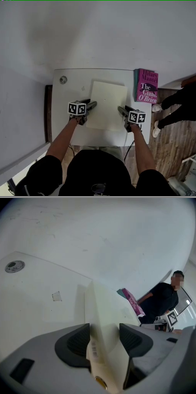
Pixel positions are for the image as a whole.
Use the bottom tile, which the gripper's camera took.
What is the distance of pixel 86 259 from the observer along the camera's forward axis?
22.2cm

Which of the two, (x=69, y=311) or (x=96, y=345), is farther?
(x=69, y=311)

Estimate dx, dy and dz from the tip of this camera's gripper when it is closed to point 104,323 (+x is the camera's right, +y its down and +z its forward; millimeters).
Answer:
(-11, -4, -12)

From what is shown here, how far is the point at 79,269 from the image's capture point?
0.813 feet

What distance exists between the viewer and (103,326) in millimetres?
92

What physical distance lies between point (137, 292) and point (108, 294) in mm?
580

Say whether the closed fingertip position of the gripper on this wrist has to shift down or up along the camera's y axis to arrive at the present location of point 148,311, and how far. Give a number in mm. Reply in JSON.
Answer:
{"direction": "down", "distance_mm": 173}

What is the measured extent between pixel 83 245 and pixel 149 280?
665mm

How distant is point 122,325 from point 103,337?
3.6cm

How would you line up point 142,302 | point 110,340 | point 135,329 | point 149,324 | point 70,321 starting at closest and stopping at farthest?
1. point 135,329
2. point 110,340
3. point 70,321
4. point 149,324
5. point 142,302

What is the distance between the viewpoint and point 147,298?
0.681 meters

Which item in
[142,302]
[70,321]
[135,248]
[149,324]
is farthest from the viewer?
[142,302]

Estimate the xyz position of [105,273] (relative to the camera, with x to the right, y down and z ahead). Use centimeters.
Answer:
(4.1, -12.3, 29.7)

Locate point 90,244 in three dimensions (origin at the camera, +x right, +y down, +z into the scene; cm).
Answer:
(-3.4, -19.4, 17.8)

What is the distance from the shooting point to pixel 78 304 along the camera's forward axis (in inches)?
6.68

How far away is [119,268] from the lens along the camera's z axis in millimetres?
289

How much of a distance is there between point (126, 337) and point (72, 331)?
2.92 inches

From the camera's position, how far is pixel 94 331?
0.311ft

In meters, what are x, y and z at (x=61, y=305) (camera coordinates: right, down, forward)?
(-0.092, 0.022, 0.136)

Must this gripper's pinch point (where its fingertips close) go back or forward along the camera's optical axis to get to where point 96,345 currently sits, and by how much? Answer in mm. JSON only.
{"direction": "back", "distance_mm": 27}

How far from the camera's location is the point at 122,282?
0.384m

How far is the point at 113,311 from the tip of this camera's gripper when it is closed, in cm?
2.5

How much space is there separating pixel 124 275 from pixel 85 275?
24.3 centimetres

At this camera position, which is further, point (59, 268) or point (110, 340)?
point (59, 268)

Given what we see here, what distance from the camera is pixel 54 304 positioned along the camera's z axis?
0.123 meters

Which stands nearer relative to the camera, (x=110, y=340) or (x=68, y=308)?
(x=110, y=340)

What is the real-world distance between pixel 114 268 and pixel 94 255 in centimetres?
12.9
